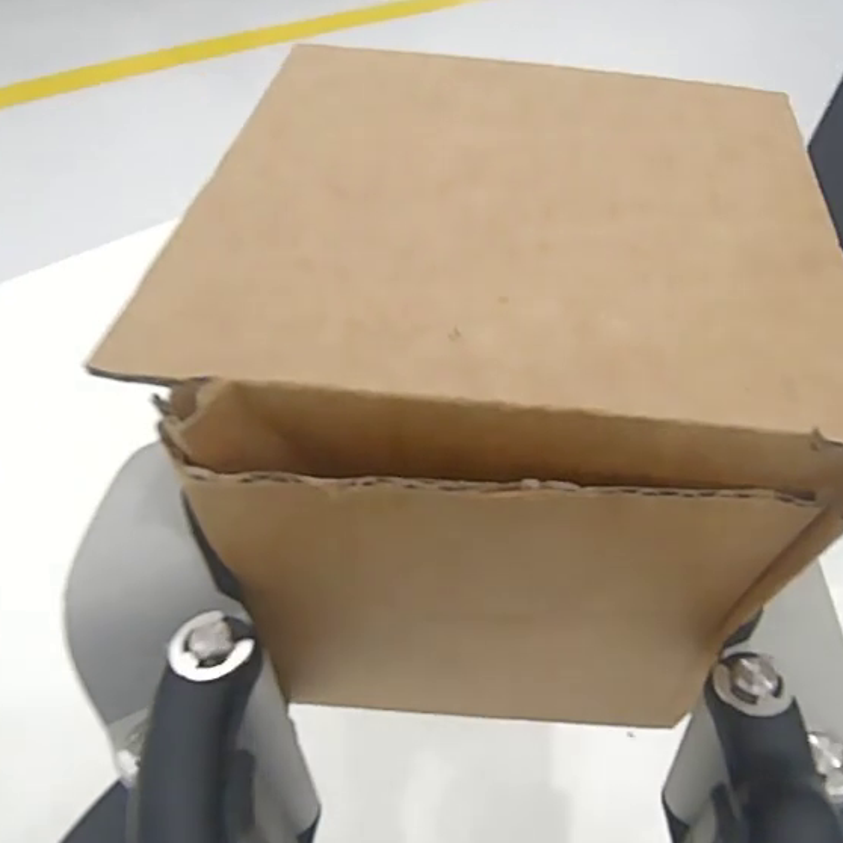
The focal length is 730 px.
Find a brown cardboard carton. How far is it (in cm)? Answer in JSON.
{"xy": [512, 414], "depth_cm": 7.3}
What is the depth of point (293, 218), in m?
0.091
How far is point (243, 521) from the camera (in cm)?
8.3
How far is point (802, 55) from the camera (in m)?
2.496
